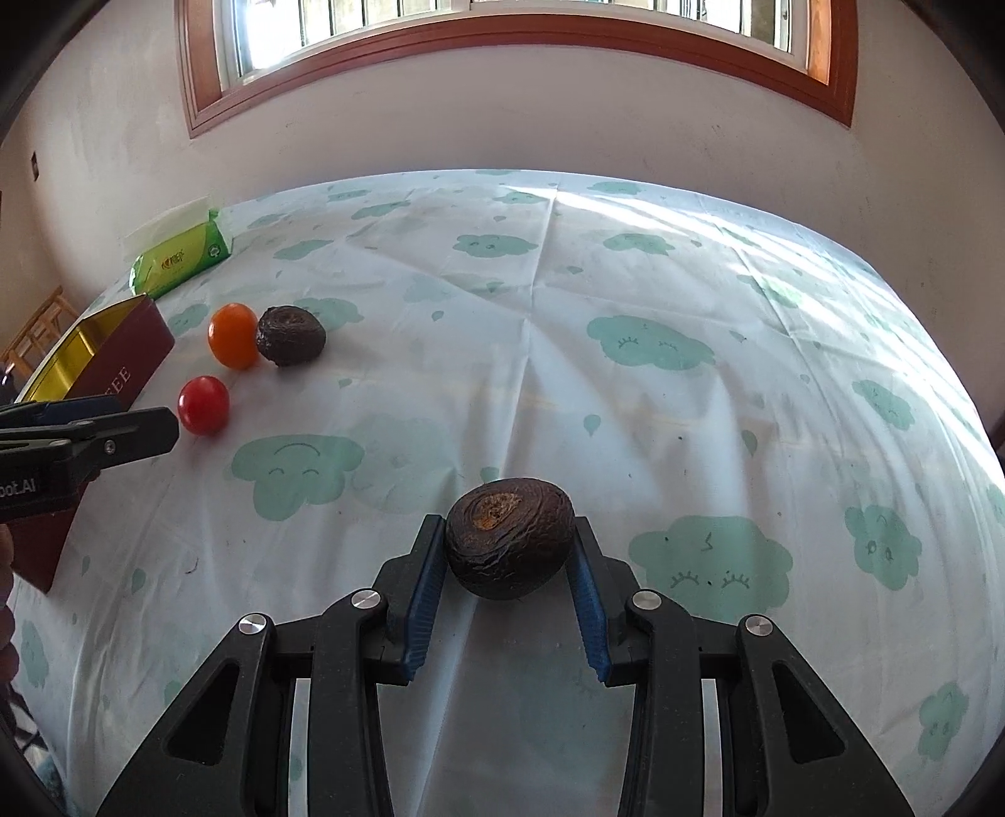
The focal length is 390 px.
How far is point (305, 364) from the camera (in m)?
0.192
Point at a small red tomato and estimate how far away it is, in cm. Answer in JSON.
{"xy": [204, 401], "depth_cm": 14.8}
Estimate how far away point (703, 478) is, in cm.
14.0
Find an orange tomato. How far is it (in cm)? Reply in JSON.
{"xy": [235, 324], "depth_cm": 17.3}
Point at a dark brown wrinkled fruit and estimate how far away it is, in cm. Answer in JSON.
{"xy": [510, 528], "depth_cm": 10.1}
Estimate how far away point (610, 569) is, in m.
0.089
